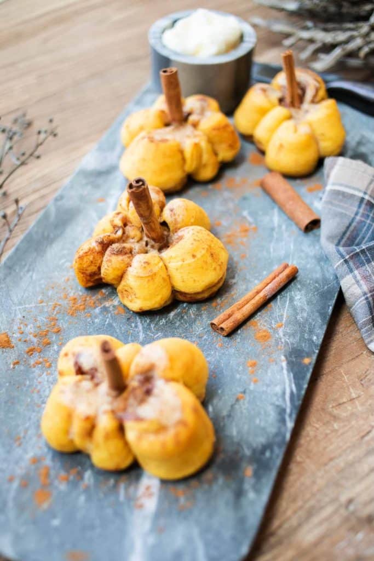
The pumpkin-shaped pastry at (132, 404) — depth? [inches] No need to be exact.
19 inches
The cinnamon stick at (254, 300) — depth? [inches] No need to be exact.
22 inches
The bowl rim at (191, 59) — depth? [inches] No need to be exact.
26 inches
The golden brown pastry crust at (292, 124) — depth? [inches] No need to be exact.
25 inches
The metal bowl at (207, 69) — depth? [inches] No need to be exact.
26 inches
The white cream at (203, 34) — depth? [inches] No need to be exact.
26 inches
